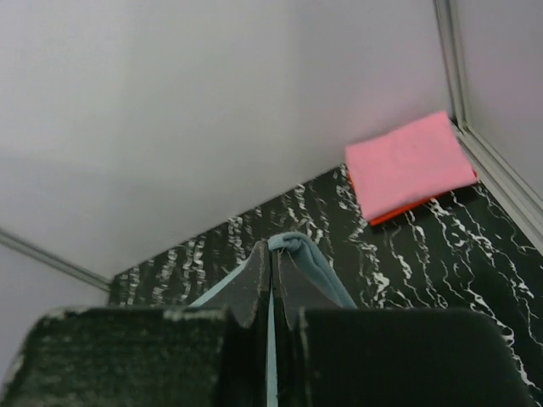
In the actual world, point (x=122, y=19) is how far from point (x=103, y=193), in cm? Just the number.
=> 44.7
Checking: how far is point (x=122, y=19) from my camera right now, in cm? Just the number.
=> 56.9
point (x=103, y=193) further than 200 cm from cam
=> Nope
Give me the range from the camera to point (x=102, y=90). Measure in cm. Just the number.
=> 65.7
